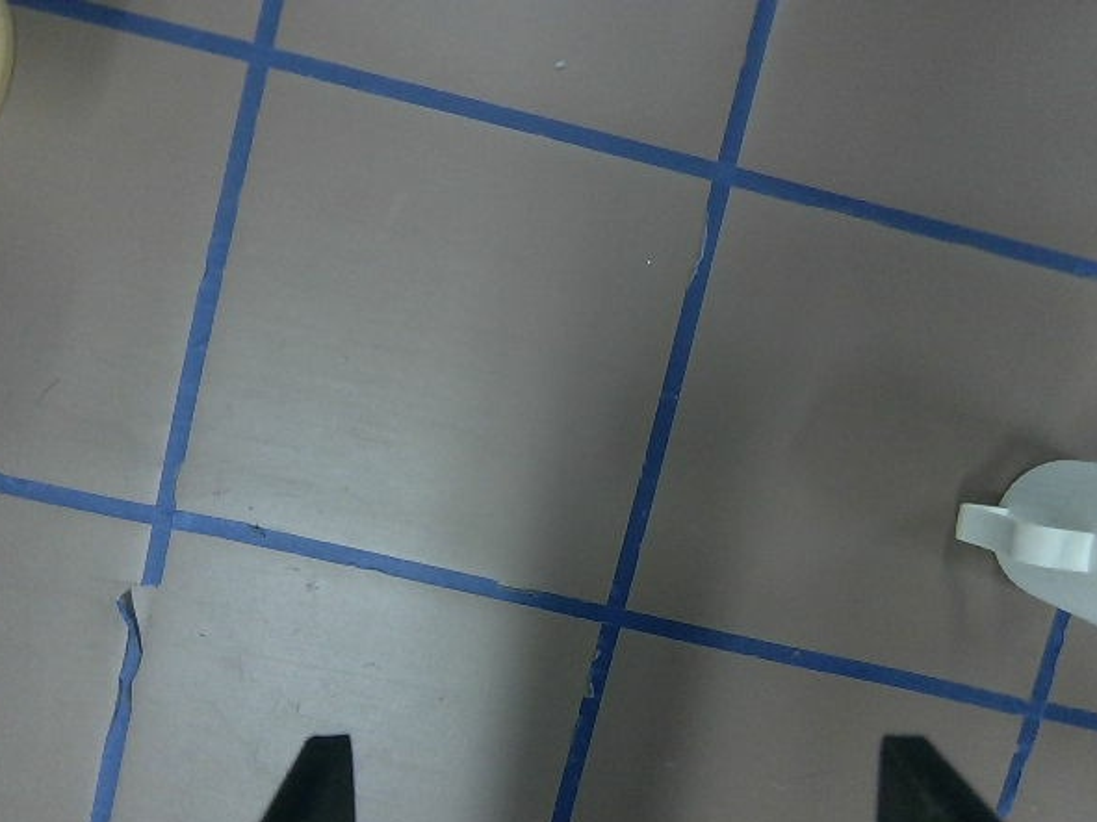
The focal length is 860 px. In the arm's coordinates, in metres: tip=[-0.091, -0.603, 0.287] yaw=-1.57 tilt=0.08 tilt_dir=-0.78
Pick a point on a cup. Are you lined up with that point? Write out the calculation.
Cup: at (1055, 533)
Where the gripper would land: (541, 526)
Offset right in the image: about 0.225 m
Offset up in the image: about 0.002 m
Image right, in the arm's axes = (cos(yaw), sin(yaw)) = (cos(-1.57), sin(-1.57)) = (0.001, -1.000)
Image up, in the arm's axes = (-sin(yaw), cos(yaw)) = (1.000, 0.001)
Move = offset right * image right + offset up * image up = 0.225 * (0.001, -1.000) + 0.002 * (1.000, 0.001) = (0.002, -0.225) m
Target = tip + move = (-0.091, -0.603) + (0.002, -0.225) = (-0.089, -0.828) m
Distance to move = sqrt(0.002^2 + (-0.225)^2) = 0.225 m
Lined up (within 0.02 m)? 0.225 >= 0.02, so no
